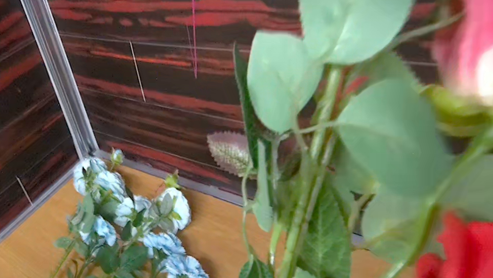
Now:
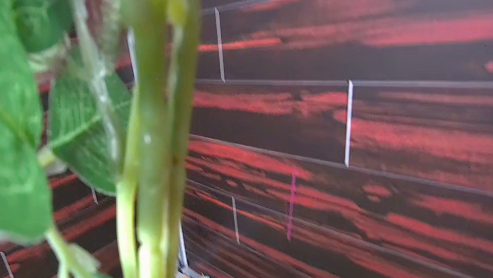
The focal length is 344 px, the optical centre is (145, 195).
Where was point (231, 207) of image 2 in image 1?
[130, 57]
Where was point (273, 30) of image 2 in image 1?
out of view
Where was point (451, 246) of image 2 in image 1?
hidden
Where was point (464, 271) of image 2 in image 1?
hidden
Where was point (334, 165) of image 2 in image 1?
out of view
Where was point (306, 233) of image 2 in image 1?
[213, 62]
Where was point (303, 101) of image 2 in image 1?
out of view
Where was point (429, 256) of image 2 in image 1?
hidden
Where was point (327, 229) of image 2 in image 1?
[235, 49]
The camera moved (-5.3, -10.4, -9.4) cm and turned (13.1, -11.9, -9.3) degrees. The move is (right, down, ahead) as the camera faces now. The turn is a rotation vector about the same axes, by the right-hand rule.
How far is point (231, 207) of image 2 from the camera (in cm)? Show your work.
Same point in image 1: (130, 57)
Lens distortion: small, but non-square pixels can throw off triangulation
Estimated depth ≈ 75.0 cm
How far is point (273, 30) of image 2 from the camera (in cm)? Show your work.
Same point in image 1: out of view, so can't triangulate
Estimated depth ≈ 51.6 cm
